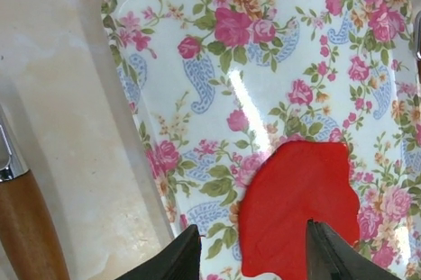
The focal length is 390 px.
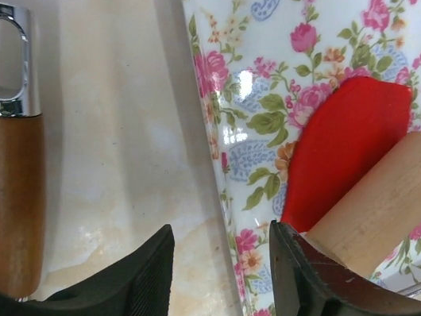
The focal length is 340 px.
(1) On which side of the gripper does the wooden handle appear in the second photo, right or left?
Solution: left
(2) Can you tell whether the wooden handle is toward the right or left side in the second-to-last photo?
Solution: left
